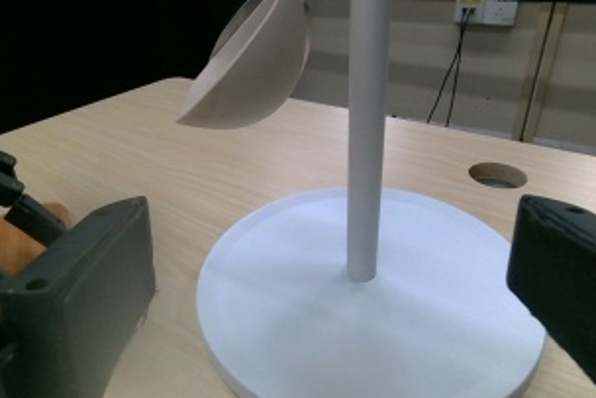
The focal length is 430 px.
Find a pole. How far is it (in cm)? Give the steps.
Pixel: (369, 110)
Edges: (349, 117), (385, 119)
Span in pixels = sqrt((385 - 349)^2 + (119 - 117)^2) = 36 px
Real span: about 1.8 cm
Distance from the camera = focal length * real span / span in pixels = 430 * 1.8 / 36 = 21.5 cm
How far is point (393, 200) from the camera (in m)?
0.339
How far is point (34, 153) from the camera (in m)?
0.491
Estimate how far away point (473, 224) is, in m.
0.305
